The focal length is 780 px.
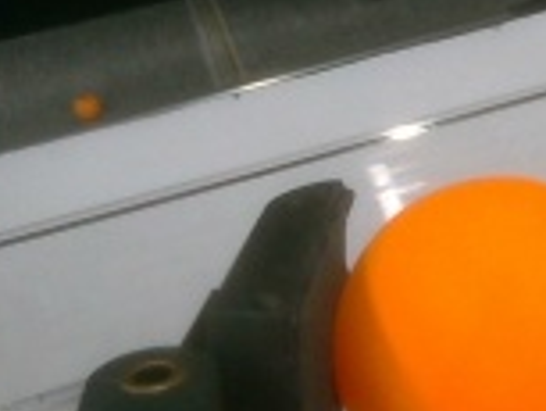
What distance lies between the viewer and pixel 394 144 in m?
0.220

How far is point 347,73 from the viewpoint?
0.348 meters

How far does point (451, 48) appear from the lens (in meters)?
0.350

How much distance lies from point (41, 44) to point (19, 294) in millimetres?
1290

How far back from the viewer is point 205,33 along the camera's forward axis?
4.648 feet

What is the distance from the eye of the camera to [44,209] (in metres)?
0.318

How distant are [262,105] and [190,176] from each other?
47 millimetres

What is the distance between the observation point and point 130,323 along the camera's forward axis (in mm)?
251

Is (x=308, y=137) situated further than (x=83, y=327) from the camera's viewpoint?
Yes

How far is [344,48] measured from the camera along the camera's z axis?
1361 mm

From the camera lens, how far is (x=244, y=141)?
32.9cm

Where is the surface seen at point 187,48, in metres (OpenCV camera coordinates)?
(-0.142, -0.273, 1.395)

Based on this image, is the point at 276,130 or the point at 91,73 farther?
the point at 91,73

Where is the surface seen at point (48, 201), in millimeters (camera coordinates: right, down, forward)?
(-84, -2, 320)

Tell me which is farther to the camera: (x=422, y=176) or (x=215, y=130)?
(x=215, y=130)

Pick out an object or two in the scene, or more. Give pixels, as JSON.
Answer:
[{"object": "orange ball", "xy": [508, 344]}]

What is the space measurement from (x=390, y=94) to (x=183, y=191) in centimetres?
14.9
